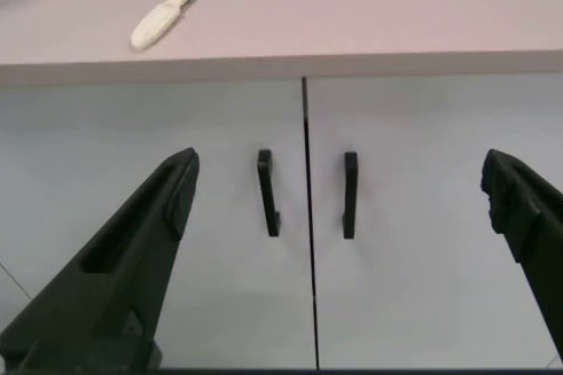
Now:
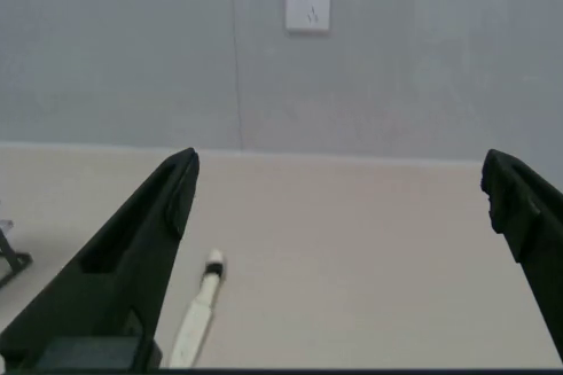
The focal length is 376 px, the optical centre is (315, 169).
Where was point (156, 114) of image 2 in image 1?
out of view
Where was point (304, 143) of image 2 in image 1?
out of view
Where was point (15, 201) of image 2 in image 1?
out of view
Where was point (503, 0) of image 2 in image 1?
out of view
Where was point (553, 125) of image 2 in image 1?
out of view
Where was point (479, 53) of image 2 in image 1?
out of view
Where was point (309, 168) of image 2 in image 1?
out of view
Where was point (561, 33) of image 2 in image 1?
out of view
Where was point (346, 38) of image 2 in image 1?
out of view
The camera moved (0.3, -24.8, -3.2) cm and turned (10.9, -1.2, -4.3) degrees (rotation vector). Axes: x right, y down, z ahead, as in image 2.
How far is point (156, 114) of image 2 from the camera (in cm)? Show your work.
Same point in image 1: out of view, so can't triangulate
Depth ≈ 82.5 cm
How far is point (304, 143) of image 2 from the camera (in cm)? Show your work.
Same point in image 1: out of view, so can't triangulate
Depth ≈ 84.2 cm
